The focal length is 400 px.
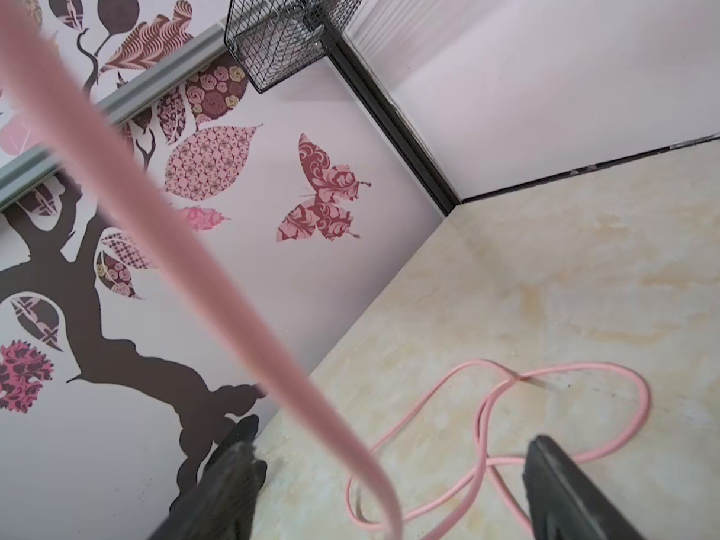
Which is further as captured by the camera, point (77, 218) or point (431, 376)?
point (77, 218)

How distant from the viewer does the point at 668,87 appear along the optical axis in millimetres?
361

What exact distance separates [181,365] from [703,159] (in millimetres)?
666

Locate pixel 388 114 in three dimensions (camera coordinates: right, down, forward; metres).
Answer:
(0.053, -0.266, 0.700)

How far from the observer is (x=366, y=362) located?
507 millimetres

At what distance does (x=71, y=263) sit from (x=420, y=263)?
0.483m

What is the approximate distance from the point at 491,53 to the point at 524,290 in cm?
30.2

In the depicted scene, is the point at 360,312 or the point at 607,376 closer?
the point at 607,376

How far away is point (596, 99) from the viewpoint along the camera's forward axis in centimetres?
42.2

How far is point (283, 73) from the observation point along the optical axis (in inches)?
24.08

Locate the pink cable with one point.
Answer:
(212, 286)

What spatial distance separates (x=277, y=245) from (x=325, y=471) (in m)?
0.353

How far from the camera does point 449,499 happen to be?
0.272m

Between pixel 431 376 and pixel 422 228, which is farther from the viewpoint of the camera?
pixel 422 228

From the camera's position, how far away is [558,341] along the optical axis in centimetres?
29.6

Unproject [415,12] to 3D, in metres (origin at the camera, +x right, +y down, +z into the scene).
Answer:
(0.079, -0.338, 0.525)

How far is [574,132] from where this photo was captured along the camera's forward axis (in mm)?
469

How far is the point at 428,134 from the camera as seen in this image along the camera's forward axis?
0.682 meters
